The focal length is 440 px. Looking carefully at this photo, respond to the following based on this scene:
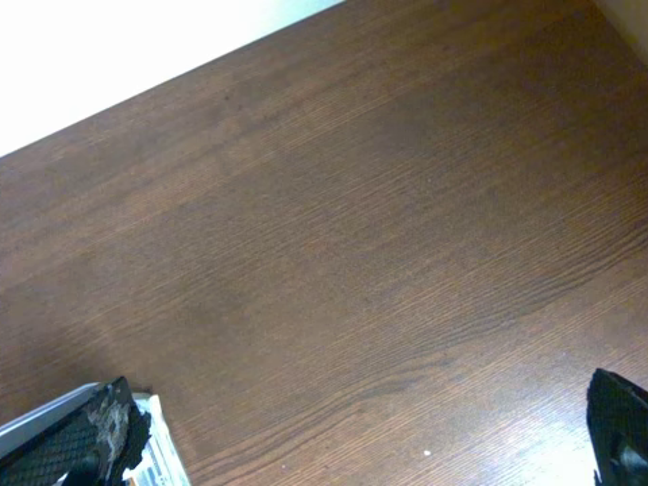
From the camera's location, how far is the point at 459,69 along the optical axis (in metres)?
0.500

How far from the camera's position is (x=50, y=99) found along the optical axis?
47.6 cm

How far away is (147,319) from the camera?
44.2cm

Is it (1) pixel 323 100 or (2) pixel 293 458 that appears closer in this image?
(2) pixel 293 458

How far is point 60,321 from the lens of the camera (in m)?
0.445

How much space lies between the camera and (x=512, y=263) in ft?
1.435

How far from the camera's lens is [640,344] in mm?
410

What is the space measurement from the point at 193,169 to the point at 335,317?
22.2 cm

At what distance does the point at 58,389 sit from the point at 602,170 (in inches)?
23.57

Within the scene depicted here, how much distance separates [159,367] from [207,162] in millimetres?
218

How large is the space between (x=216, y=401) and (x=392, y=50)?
0.429m

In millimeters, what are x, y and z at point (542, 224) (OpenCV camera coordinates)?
(228, -19, 446)

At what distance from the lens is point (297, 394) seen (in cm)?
41.6

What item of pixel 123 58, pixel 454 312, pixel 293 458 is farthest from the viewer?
pixel 123 58

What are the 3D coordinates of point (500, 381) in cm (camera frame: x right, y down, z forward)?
(16.8, 13.2, 40.9)

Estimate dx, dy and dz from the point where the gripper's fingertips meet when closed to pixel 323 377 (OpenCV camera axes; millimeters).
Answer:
(-4, 94, 324)

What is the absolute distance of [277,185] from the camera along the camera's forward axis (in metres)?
0.473

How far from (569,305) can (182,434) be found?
392mm

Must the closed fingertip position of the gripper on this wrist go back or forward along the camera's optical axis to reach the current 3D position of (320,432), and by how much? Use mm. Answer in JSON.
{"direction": "forward", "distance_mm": 311}

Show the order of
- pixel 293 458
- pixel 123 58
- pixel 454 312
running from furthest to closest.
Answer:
pixel 123 58
pixel 454 312
pixel 293 458

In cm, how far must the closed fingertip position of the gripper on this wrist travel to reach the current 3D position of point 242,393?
35.1

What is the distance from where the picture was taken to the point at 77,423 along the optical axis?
76 mm

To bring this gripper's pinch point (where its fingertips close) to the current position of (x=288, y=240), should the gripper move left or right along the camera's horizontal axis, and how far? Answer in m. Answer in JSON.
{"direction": "left", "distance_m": 0.040}

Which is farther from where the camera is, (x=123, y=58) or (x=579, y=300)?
(x=123, y=58)

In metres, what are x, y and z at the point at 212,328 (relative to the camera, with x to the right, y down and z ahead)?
(-0.109, 0.084, 0.436)

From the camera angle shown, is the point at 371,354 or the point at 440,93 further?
the point at 440,93

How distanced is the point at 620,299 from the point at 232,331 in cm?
38.7
